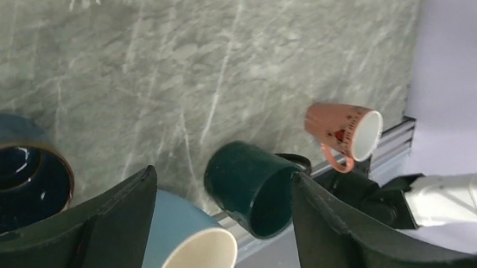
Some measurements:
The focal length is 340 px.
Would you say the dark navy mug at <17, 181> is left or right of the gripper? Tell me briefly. Left, no doubt.
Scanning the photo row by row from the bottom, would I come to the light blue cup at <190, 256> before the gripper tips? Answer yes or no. Yes.
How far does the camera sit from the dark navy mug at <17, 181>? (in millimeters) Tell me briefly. The dark navy mug at <17, 181> sits about 249 millimetres away.
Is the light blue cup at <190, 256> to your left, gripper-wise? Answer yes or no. yes
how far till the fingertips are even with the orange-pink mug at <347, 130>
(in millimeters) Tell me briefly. About 195 millimetres.
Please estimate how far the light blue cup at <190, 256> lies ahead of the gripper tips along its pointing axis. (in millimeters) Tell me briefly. About 37 millimetres along the axis.
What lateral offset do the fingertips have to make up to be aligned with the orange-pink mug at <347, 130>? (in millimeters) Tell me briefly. Should be 142 millimetres to the right.
